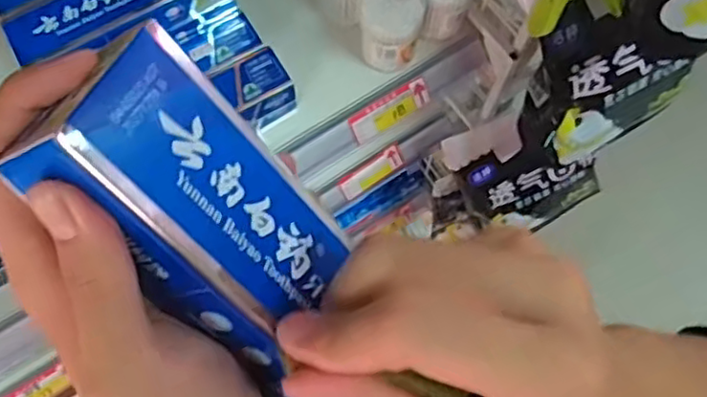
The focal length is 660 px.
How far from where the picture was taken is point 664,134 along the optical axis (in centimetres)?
212.5

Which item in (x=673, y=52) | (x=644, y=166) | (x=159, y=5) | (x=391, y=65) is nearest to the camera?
(x=673, y=52)

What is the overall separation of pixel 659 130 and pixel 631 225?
1.051 ft

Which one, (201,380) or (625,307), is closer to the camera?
(201,380)

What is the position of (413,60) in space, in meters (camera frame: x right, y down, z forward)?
(0.059, -0.137, 0.646)

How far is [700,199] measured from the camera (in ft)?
6.821

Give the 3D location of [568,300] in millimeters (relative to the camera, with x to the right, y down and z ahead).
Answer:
(62, 29, 198)

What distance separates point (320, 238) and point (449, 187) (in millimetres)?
666

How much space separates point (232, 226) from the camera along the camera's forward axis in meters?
0.211

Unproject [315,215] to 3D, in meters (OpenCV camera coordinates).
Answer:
(-0.015, 0.006, 0.246)

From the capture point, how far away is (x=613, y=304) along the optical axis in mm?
2245

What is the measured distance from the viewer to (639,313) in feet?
7.292

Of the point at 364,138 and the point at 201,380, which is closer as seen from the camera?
the point at 201,380

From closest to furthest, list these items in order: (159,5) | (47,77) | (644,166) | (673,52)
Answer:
(47,77)
(673,52)
(159,5)
(644,166)

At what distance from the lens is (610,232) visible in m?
2.278

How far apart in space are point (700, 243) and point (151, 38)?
87.13 inches

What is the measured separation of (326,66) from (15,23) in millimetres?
284

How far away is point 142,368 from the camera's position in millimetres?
194

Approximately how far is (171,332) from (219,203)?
0.045 m

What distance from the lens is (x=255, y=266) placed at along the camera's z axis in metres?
0.217

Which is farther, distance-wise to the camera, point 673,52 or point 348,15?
point 348,15

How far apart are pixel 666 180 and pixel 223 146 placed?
2197mm

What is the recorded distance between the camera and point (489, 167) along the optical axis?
0.813 m
